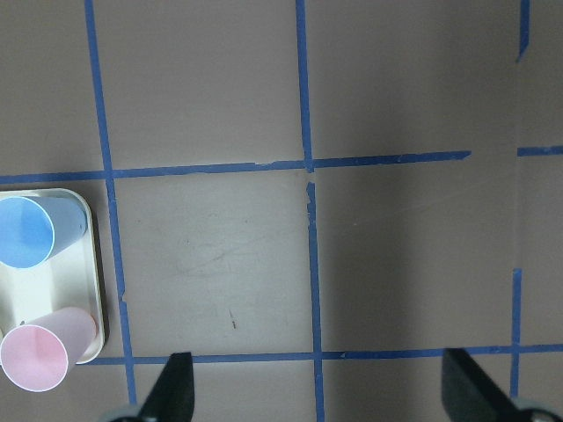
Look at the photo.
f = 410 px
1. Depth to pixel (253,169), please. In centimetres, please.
48.2 centimetres
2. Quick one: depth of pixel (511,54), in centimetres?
45.1 centimetres
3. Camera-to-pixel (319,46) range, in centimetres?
45.8 centimetres
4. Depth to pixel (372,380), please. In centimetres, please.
51.3 centimetres
